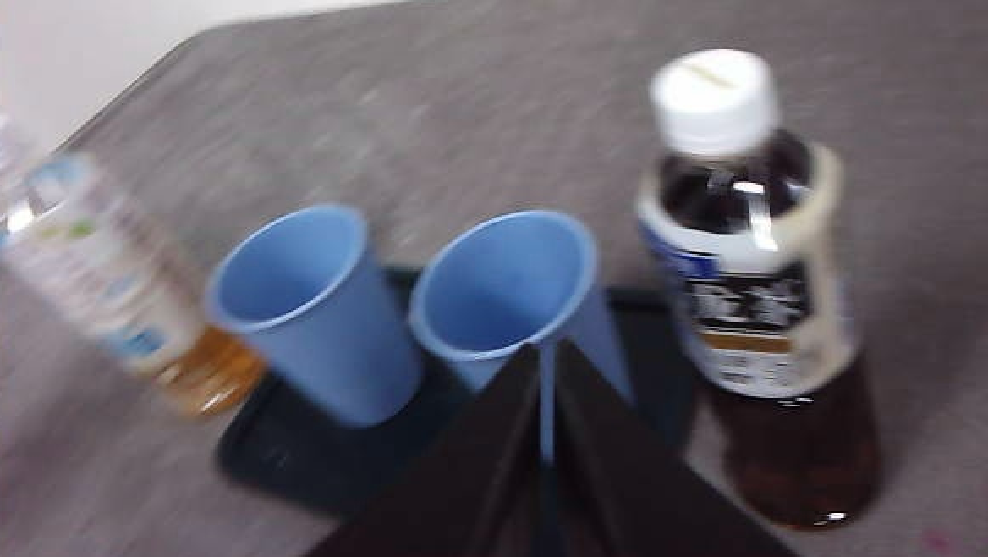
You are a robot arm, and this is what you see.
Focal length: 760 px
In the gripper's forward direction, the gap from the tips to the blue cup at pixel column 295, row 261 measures 28.1cm.
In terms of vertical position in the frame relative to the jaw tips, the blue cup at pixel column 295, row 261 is further up.
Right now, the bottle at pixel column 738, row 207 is 11.1cm from the gripper tips.
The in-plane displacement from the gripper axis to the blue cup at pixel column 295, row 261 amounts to 14.0cm to the left and 12.4cm down.
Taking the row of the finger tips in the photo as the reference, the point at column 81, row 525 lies below it.
